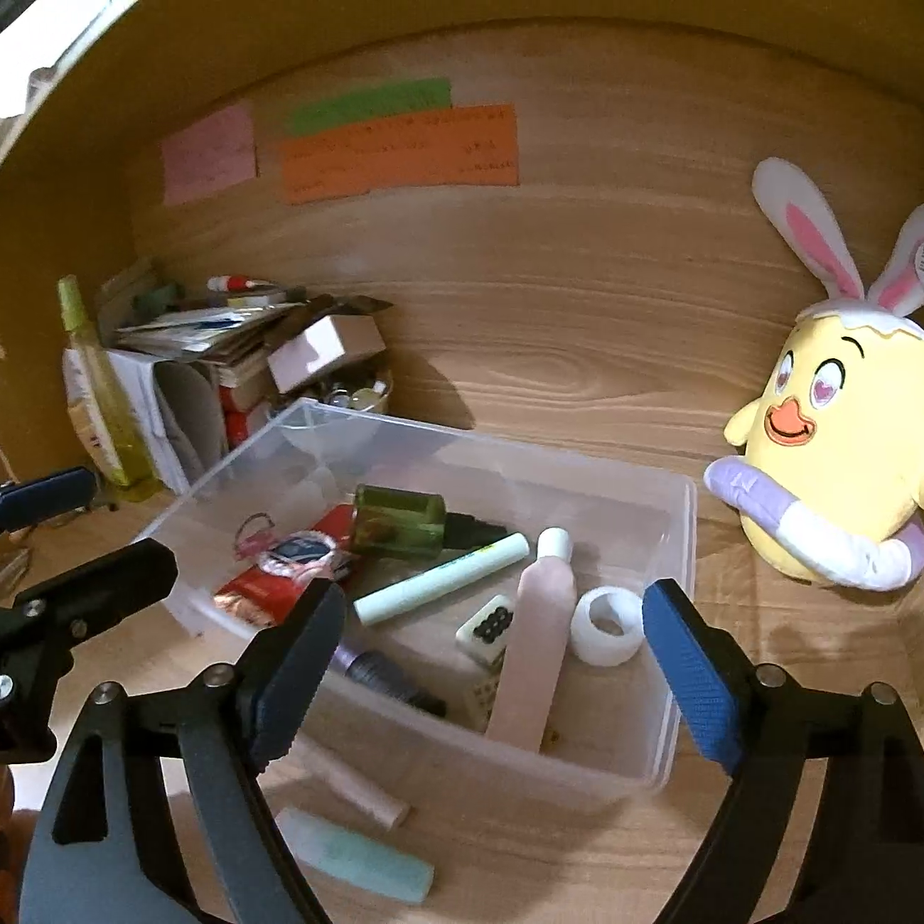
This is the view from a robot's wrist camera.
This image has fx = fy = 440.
Input: Please, the length of the dark green bottle at pixel (394, 524)?
Output: Roughly 91 millimeters.
Input: Before the grasp: does the dark green bottle at pixel (394, 524) fit within a 91 millimeters grip aperture? True or false?
Output: True.
Input: Please give distance of the tape roll at pixel (615, 604) from the dark green bottle at pixel (394, 524).
Output: Roughly 126 millimeters.
Input: Depth of the dark green bottle at pixel (394, 524) from the viewer?
Output: Roughly 236 millimeters.
Input: Depth to the tape roll at pixel (615, 604), please.
Output: Roughly 214 millimeters.
